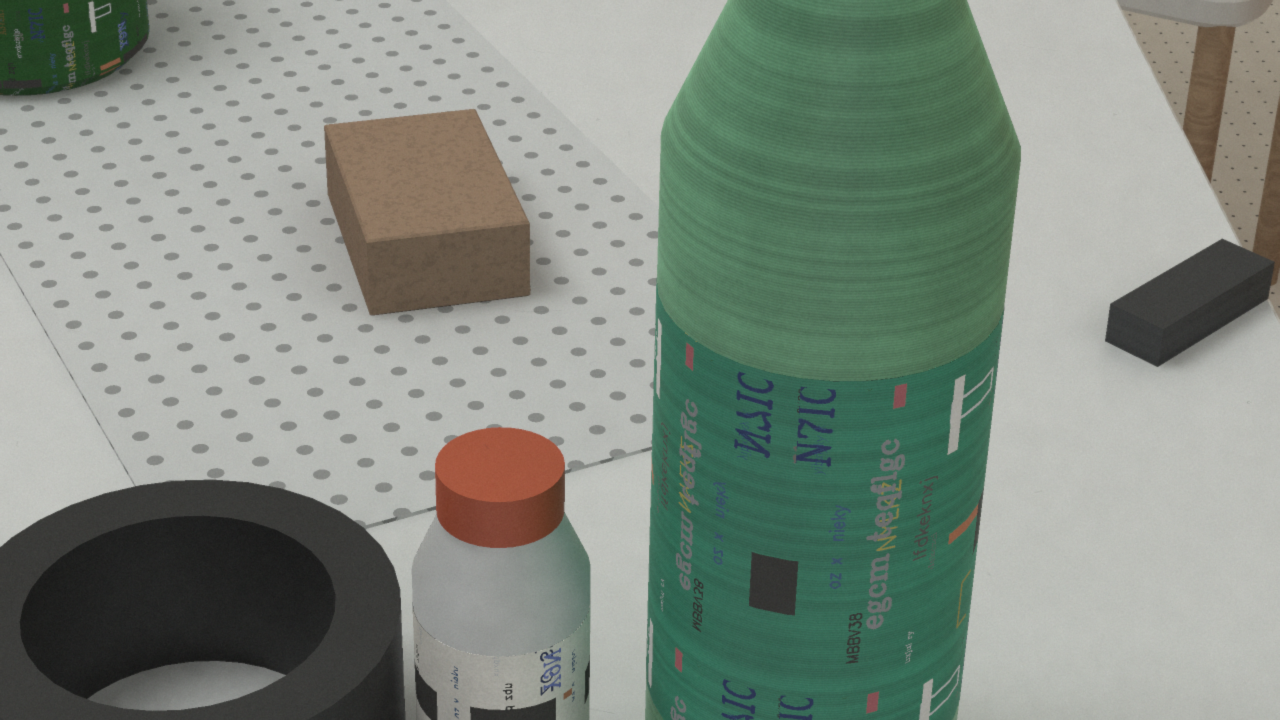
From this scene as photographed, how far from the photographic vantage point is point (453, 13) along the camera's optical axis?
1017 millimetres

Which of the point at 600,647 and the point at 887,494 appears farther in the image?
the point at 600,647

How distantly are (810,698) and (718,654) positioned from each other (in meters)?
0.023

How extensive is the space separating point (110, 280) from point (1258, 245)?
1.777 m

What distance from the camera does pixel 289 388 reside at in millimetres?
788

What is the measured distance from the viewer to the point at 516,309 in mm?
830

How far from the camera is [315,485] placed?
2.447 ft

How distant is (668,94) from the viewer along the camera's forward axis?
0.964 m

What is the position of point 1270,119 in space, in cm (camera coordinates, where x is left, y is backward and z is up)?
(-68.0, -275.3, 25.9)

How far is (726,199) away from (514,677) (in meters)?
0.143

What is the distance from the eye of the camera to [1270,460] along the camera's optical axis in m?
0.768

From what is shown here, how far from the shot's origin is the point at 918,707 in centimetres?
58.5

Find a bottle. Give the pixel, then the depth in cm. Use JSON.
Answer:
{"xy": [501, 586], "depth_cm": 58.6}

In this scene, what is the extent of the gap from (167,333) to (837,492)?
1.099 ft

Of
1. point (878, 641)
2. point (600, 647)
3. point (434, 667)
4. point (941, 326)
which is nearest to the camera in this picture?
point (941, 326)

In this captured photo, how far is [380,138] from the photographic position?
86.7 cm

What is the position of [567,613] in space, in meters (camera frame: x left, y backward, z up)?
(0.017, -0.596, -0.059)

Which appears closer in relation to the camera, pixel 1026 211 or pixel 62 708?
pixel 62 708
